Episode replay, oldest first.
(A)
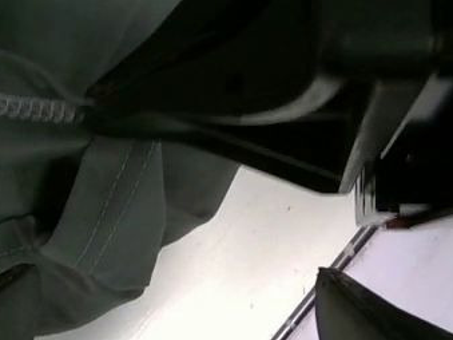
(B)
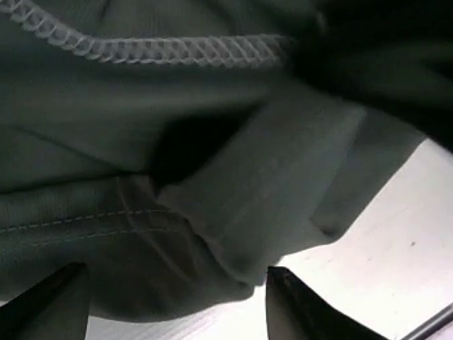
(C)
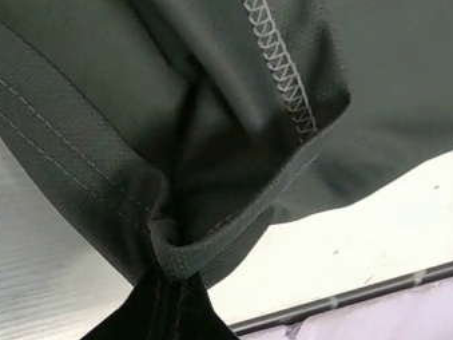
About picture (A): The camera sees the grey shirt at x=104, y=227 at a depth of 6.8 inches.
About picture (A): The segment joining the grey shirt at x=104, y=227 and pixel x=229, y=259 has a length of 4.5 inches.
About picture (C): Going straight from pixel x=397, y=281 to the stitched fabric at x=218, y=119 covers 7.6 inches.
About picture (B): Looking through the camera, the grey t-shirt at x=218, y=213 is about 5.9 inches away.
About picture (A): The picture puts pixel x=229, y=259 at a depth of 10.9 inches.
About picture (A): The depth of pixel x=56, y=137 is 6.7 inches.
